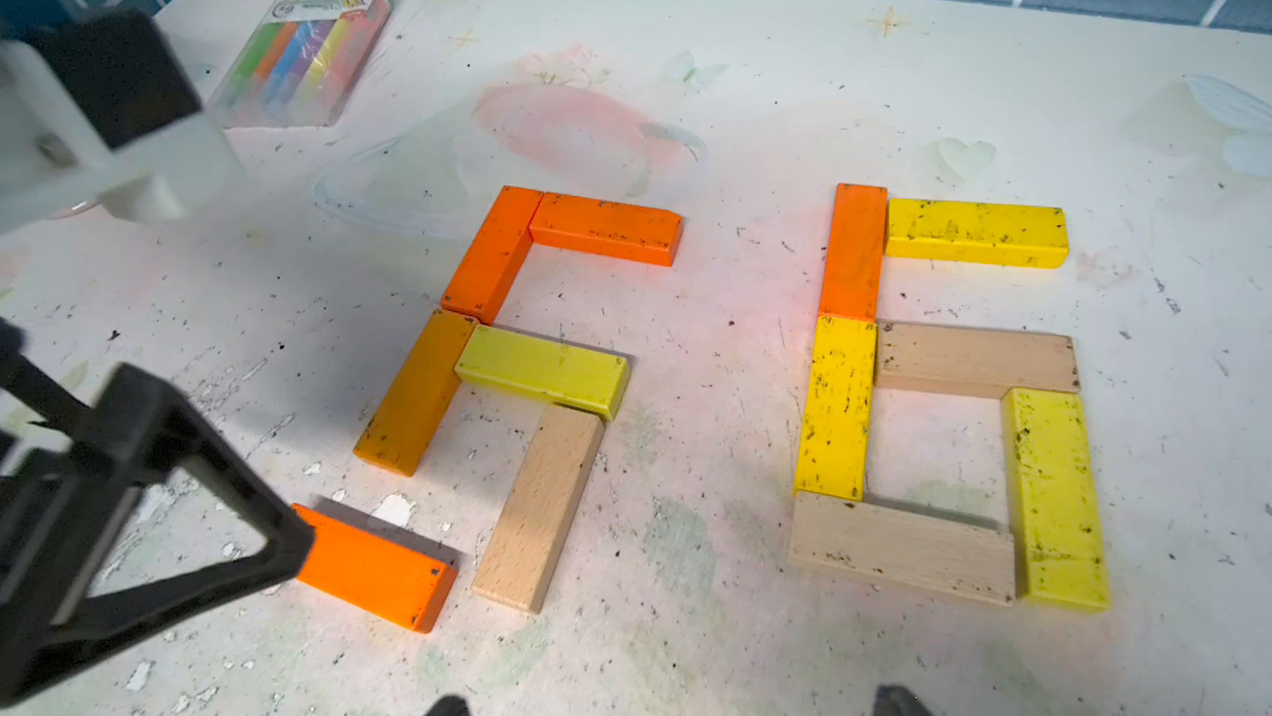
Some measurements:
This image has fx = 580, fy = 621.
- Find the true width of the yellow bar at (x=847, y=338). Reply in plain English.
- The yellow bar at (x=847, y=338): about 1 inch.
- What's the depth of the yellow bar at (x=847, y=338) in this frame? Reply in plain English.
- Depth: 12 inches.
- Could you tell me whether the yellow block at (x=1047, y=442) would fit into a gap 2.7 inches wide? Yes or no?
- Yes.
- How much length does the yellow bar at (x=847, y=338) have? Reply in plain English.
- That's around 3 inches.
- For this image, determine the depth of the yellow block at (x=1047, y=442). Reply in plain English.
- Estimated at 10 inches.
- Guess the length of the yellow block at (x=1047, y=442). Reply in plain English.
- It comes to about 4 inches.
